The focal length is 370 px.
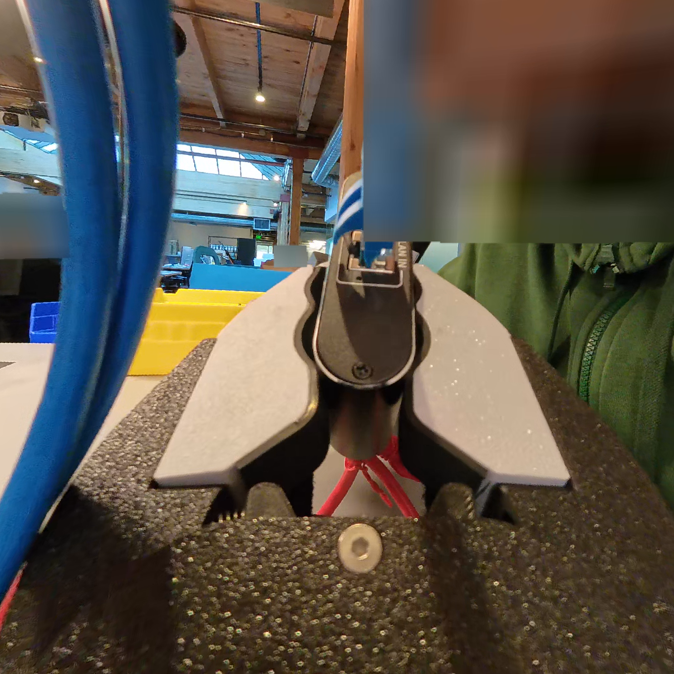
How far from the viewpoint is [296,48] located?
387.4 centimetres

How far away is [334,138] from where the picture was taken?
451.4 centimetres

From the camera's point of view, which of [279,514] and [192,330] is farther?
[192,330]

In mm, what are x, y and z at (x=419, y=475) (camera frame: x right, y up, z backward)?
(17, -28, -77)

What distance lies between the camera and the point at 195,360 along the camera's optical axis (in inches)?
3.53

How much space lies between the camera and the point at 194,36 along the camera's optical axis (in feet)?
11.430

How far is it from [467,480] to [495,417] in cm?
1.4

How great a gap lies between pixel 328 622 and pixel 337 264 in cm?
7.4

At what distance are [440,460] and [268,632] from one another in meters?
0.037

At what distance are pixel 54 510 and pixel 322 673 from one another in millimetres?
48

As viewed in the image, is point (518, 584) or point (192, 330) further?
point (192, 330)

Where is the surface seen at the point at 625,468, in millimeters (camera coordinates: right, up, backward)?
(51, -23, -63)

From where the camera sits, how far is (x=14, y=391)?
46.0 cm

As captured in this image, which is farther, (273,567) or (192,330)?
(192,330)

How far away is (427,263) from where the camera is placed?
4.127 m

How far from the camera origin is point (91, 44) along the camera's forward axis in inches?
1.55

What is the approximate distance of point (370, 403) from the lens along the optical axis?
0.090 meters

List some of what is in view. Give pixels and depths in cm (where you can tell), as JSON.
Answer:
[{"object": "green zipped jacket", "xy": [663, 406], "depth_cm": 21.2}, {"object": "yellow bin", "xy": [182, 326], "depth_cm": 51.7}, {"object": "thick blue cord", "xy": [111, 194]}, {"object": "switch", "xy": [363, 331], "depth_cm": 8.9}]
